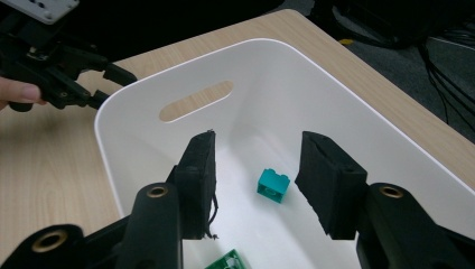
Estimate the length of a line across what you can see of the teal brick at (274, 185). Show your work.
Actual span: about 3.1 cm
Edges: (260, 178), (286, 191)
Span in pixels = sqrt((286 - 260)^2 + (191 - 178)^2) = 29 px
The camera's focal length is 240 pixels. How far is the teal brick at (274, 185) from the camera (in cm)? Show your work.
Distance = focal length * actual span / span in pixels = 240 * 3.1 / 29 = 25.7 cm
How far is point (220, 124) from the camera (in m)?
0.299
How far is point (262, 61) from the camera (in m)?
0.247
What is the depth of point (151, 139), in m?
0.247
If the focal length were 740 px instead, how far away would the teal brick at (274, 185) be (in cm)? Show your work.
Distance = focal length * actual span / span in pixels = 740 * 3.1 / 29 = 79.1 cm
